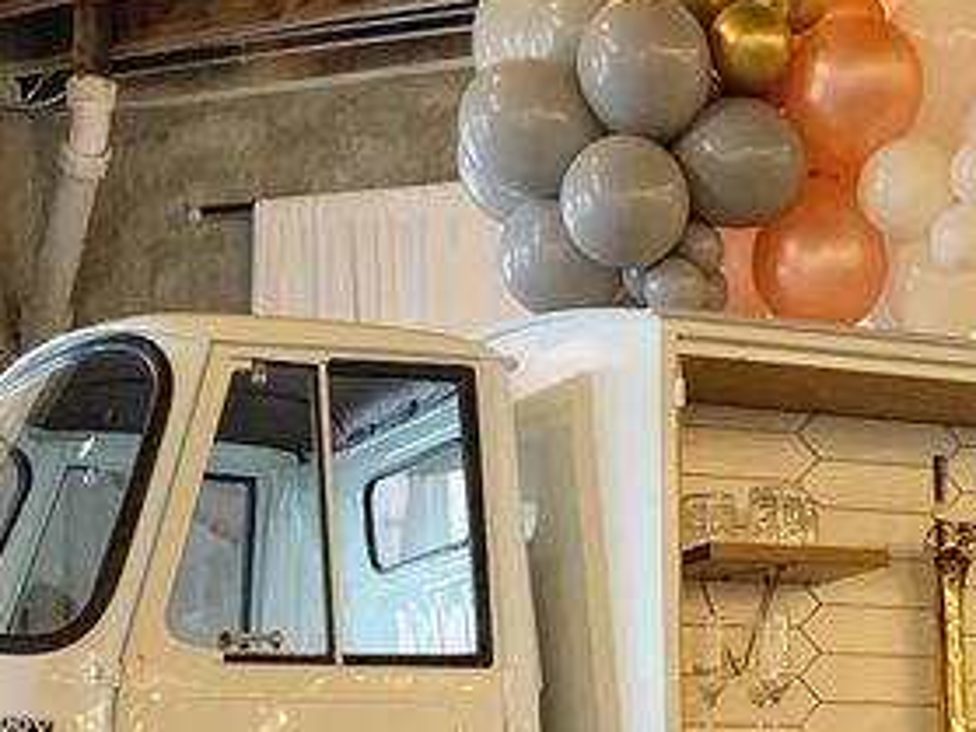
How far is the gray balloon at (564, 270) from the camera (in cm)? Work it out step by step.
Endpoints: (501, 275), (620, 276)
Actual size ≈ 20.7 cm
Size in pixels = √((620 - 501)² + (276 - 275)²) = 119 px
Focal length ≈ 2400 px
Distance = focal length · actual size / size in pixels = 2400 · 20.7 / 119 = 417.5 cm
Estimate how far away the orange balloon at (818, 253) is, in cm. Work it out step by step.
Endpoints: (818, 178), (818, 326)
Actual size ≈ 25.6 cm
Size in pixels = 326 - 178 = 148 px
Distance = focal length · actual size / size in pixels = 2400 · 25.6 / 148 = 415.1 cm
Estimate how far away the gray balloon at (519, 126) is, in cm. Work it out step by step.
Endpoints: (512, 60), (512, 208)
Actual size ≈ 24.9 cm
Size in pixels = 208 - 60 = 148 px
Distance = focal length · actual size / size in pixels = 2400 · 24.9 / 148 = 403.8 cm
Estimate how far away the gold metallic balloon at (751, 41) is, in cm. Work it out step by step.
Endpoints: (748, 0), (748, 96)
Actual size ≈ 16.6 cm
Size in pixels = 96 - 0 = 96 px
Distance = focal length · actual size / size in pixels = 2400 · 16.6 / 96 = 415.0 cm
